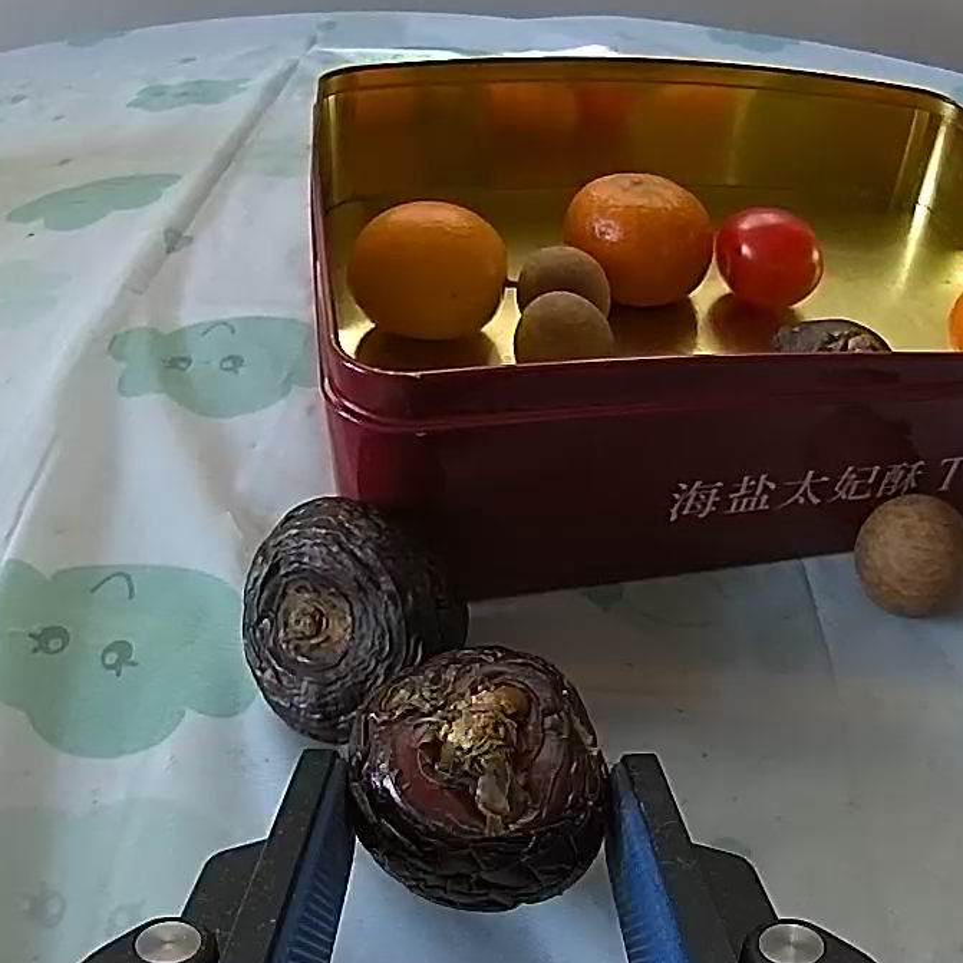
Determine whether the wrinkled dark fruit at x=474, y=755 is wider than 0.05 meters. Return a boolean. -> False
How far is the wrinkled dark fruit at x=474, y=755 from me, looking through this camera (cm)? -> It's 10.8 centimeters away.
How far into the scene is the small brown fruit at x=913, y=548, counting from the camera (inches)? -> It's roughly 6.0 inches from the lens.
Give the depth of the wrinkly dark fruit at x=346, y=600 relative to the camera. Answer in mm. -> 133 millimeters from the camera.
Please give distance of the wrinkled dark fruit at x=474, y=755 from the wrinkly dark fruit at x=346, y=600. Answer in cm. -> The distance is about 3.6 centimeters.
